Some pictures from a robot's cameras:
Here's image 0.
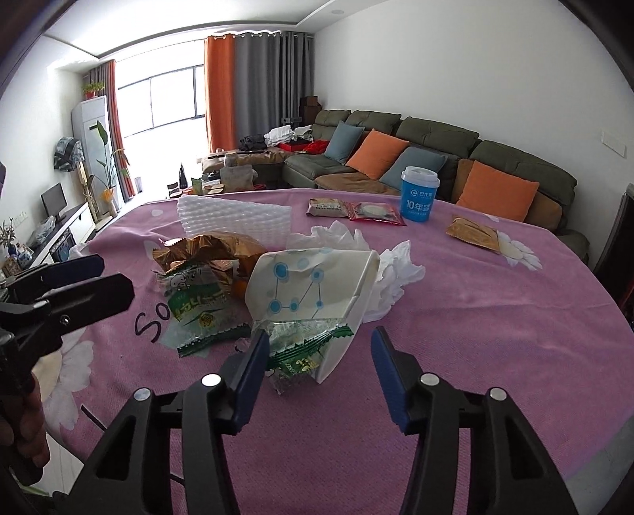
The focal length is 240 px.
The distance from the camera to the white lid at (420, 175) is 31.1 cm.
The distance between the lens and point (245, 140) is 257.1 cm.
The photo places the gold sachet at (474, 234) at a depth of 30.4 cm.
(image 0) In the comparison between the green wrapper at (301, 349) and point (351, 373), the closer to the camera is the green wrapper at (301, 349).
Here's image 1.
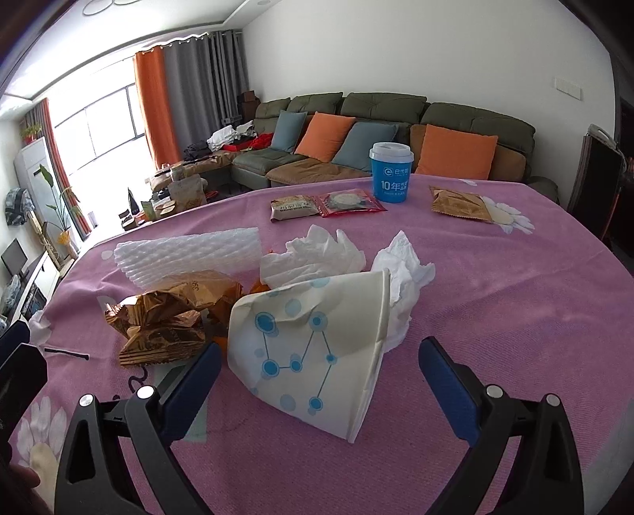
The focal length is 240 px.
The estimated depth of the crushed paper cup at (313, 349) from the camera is 11.2 cm.
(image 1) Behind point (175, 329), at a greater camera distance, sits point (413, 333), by 2.3 cm.
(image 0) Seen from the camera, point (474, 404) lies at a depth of 6.2 cm.
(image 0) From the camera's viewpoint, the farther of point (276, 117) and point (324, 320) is point (276, 117).
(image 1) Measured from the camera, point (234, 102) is 280.8 cm away.
